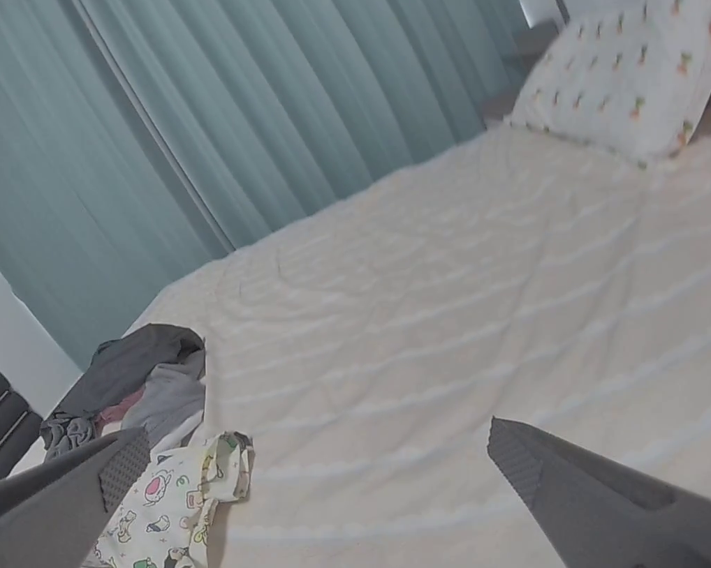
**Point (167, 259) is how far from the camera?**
173.2 cm

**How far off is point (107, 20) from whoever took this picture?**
113.8 cm

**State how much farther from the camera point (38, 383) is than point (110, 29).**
68.7 cm

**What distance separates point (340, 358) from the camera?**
56.1 cm

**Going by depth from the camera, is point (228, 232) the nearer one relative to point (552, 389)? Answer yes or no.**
no

